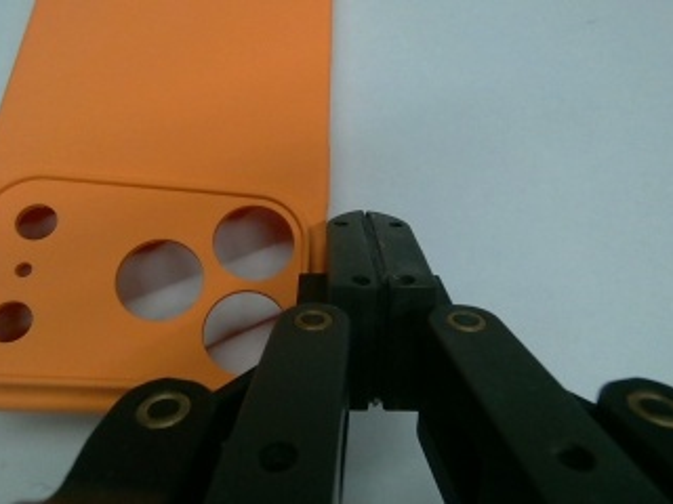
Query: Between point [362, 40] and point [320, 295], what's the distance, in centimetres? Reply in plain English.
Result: Best guess: 9.4 cm.
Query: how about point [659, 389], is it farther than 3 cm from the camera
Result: Yes
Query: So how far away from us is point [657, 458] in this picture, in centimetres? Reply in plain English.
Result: Estimated at 5.2 cm.
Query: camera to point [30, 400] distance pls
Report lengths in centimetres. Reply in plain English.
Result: 7.7 cm.
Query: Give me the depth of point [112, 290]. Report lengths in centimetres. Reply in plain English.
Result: Depth: 8.5 cm.
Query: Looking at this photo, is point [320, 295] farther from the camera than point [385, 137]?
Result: No
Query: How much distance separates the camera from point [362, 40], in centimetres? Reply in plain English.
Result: Point [362, 40] sits about 14.1 cm away.
